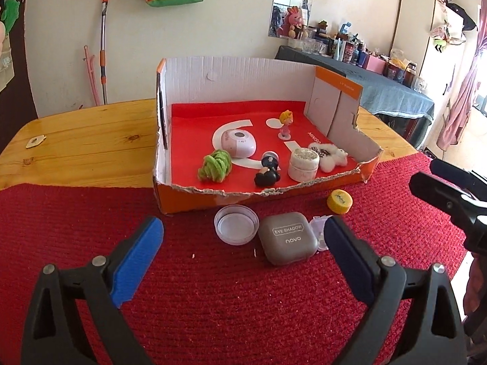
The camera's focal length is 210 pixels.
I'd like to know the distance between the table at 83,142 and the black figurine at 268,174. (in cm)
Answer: Approximately 30.7 centimetres.
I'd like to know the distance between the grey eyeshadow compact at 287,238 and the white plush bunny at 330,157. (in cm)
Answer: Approximately 14.4 centimetres.
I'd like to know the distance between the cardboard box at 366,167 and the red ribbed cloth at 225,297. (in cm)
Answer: Approximately 20.8 centimetres.
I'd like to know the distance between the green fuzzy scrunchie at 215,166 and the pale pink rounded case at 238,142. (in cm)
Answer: Approximately 6.1 centimetres.
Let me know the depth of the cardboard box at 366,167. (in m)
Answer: That's 0.220 metres.
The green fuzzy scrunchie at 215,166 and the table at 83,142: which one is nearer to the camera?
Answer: the green fuzzy scrunchie
